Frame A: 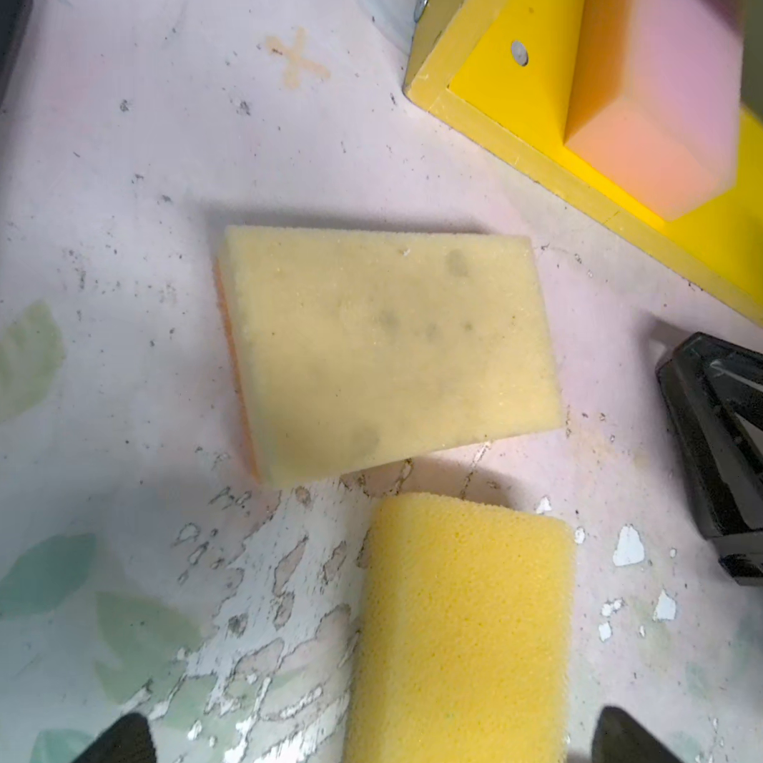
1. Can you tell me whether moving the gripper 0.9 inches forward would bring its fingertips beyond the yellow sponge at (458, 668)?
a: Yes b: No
b
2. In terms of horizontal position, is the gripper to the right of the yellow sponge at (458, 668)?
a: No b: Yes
a
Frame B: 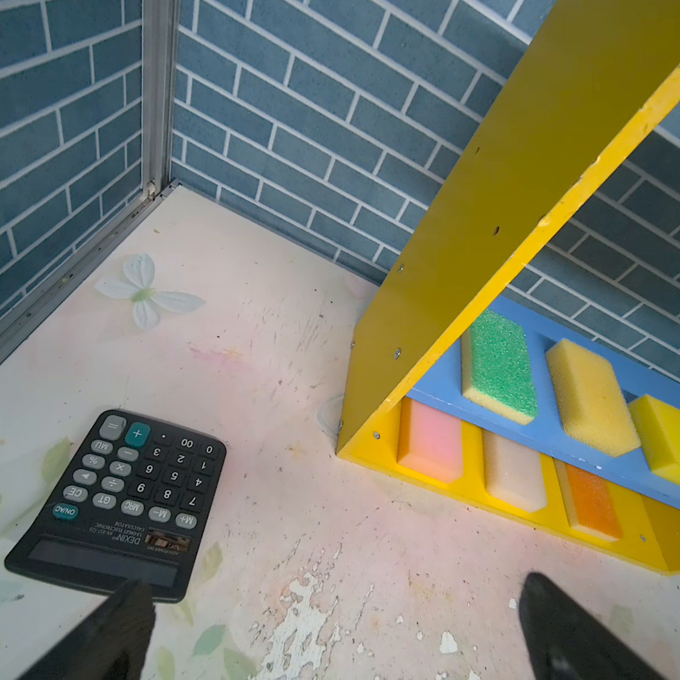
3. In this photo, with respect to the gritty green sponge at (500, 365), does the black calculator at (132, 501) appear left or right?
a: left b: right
a
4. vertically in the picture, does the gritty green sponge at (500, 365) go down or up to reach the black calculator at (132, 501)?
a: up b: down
b
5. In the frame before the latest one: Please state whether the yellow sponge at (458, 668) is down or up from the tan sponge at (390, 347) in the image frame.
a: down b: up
a
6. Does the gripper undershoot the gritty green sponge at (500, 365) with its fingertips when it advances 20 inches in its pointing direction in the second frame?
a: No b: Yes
a
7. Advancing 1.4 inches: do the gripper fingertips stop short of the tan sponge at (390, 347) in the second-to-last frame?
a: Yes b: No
a
